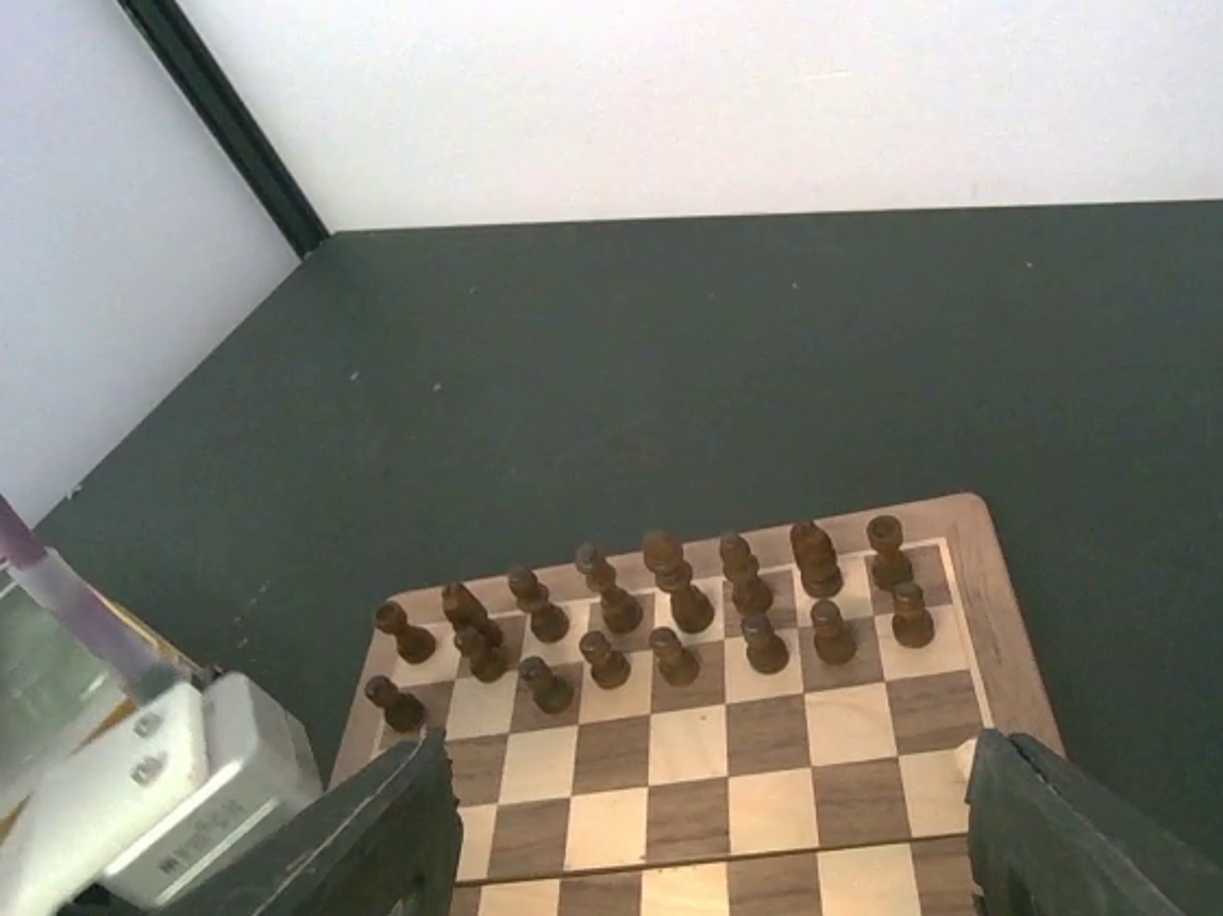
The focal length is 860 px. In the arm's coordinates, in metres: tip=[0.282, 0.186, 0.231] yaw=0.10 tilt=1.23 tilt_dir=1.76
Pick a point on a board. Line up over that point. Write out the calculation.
Board: pixel (703, 790)
Spot straight below the gripper: below the picture
Error right in the picture ≈ -0.055 m
Error up in the picture ≈ 0.093 m
Picture right, in the arm's axes = (cos(yaw), sin(yaw)) = (cos(0.10), sin(0.10)) = (0.995, 0.100)
Picture up, in the arm's axes = (-sin(yaw), cos(yaw)) = (-0.100, 0.995)
Move = error right · picture right + error up · picture up = -0.055 · (0.995, 0.100) + 0.093 · (-0.100, 0.995) = (-0.064, 0.087) m
Target = tip + move = (0.282, 0.186) + (-0.064, 0.087) = (0.218, 0.273) m
Distance to move = √((-0.064)² + 0.087²) = 0.108 m
Lined up before moving (within 0.02 m)? 0.108 ≥ 0.02, so no
